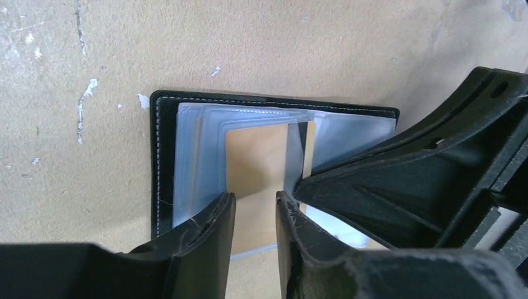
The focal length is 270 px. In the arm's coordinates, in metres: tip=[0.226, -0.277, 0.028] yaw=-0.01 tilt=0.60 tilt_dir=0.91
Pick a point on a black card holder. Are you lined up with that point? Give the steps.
Black card holder: pixel (165, 99)
Spot straight below the gripper: (246, 187)
Error right in the image ≈ -0.040 m
Error up in the image ≈ 0.054 m
Image right, in the arm's axes = (cos(yaw), sin(yaw)) = (cos(-0.01), sin(-0.01)) = (1.000, -0.010)
Image up, in the arm's axes = (-sin(yaw), cos(yaw)) = (0.010, 1.000)
Move = error right × image right + error up × image up = -0.040 × (1.000, -0.010) + 0.054 × (0.010, 1.000) = (-0.039, 0.054) m
Target = tip + move = (0.226, -0.277) + (-0.039, 0.054) = (0.187, -0.223) m
Distance to move = √((-0.039)² + 0.054²) = 0.067 m
Lined up (within 0.02 m)? 0.067 ≥ 0.02, so no
